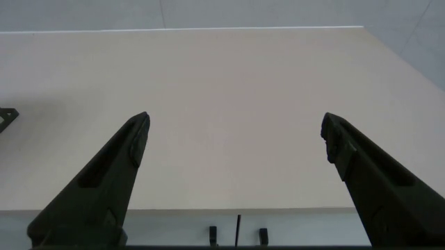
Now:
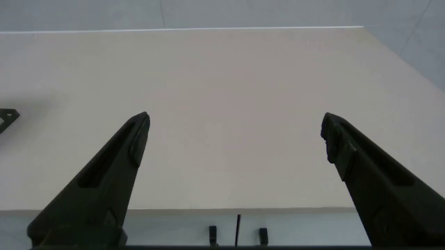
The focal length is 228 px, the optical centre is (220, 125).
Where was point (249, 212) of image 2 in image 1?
[249, 213]
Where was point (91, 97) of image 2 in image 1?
[91, 97]
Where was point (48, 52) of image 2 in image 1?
[48, 51]
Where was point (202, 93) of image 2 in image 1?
[202, 93]
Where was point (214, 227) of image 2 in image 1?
[214, 227]
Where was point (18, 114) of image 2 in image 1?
[17, 114]
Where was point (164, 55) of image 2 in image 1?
[164, 55]
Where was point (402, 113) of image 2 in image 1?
[402, 113]
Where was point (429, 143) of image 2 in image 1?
[429, 143]
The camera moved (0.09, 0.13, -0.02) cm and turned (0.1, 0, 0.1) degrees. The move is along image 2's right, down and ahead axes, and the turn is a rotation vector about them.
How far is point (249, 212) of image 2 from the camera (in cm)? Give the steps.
Same point in image 1: (249, 213)
Lens distortion: small
Without the rotation = (249, 213) rotated by (-0.1, 0, -0.1) degrees = (249, 213)
Parallax in y = 213 - 212 = 1 px, too small to triangulate
Estimated depth ≈ 30.7 cm
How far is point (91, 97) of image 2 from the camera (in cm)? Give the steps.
Same point in image 1: (91, 97)
Lens distortion: small
Without the rotation = (91, 97) rotated by (-0.1, 0, -0.1) degrees = (91, 98)
Parallax in y = 98 - 97 = 1 px, too small to triangulate
Estimated depth ≈ 45.0 cm
